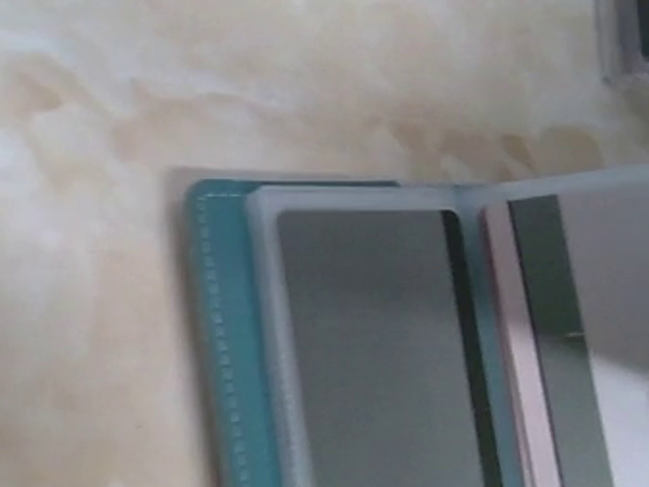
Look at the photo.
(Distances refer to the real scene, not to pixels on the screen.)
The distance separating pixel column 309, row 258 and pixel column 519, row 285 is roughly 5.7 cm.
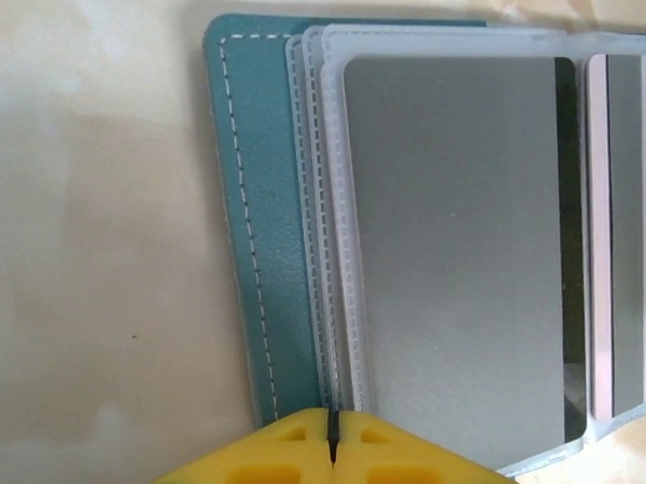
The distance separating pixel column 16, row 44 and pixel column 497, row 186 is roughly 8.6 cm.
